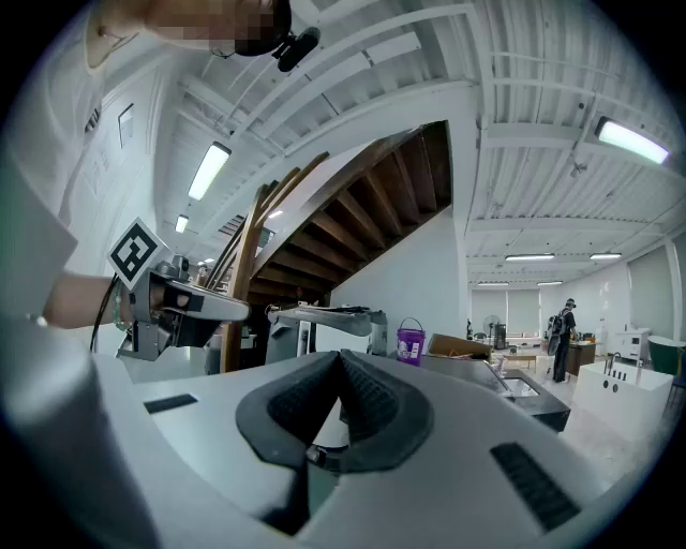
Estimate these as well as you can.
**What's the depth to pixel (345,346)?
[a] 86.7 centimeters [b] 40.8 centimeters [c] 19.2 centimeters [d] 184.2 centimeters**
[a] 86.7 centimeters

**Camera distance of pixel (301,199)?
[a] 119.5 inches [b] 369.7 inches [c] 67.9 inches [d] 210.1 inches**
[c] 67.9 inches

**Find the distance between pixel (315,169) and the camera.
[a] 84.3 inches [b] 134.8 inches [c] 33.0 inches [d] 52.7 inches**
[d] 52.7 inches

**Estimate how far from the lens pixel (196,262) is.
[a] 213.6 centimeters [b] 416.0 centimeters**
[b] 416.0 centimeters

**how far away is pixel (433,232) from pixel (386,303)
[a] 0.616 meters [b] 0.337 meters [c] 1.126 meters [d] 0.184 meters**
[c] 1.126 meters

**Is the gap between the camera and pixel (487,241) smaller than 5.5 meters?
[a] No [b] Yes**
[b] Yes

